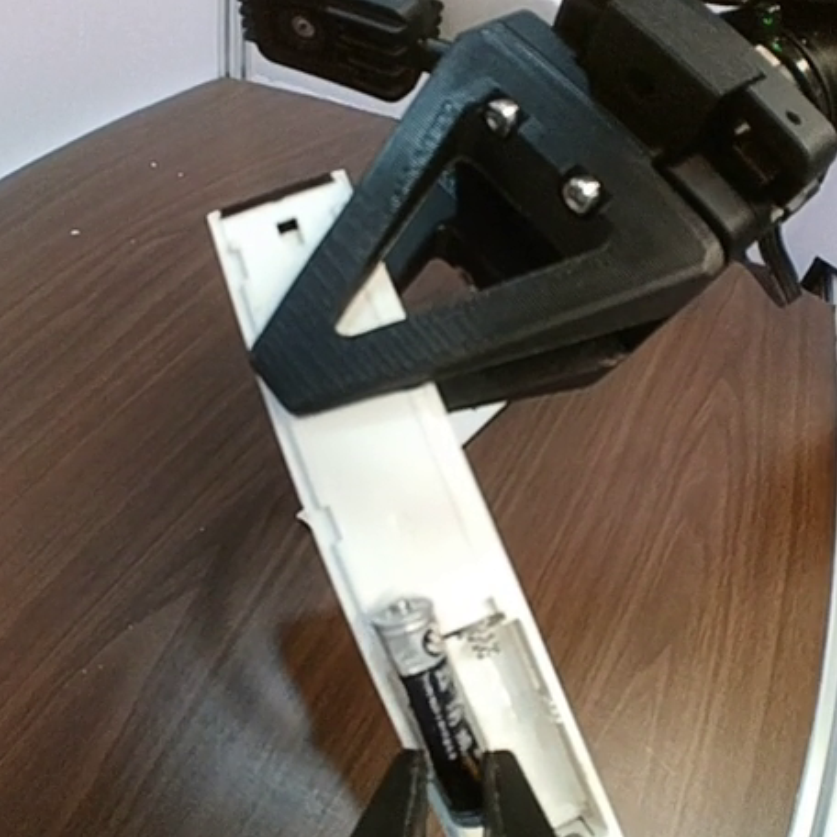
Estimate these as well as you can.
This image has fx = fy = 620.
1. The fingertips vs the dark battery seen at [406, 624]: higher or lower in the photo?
lower
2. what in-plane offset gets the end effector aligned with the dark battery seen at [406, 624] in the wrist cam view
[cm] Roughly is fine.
1 cm to the left and 2 cm up
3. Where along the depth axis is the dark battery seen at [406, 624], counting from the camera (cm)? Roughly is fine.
10 cm
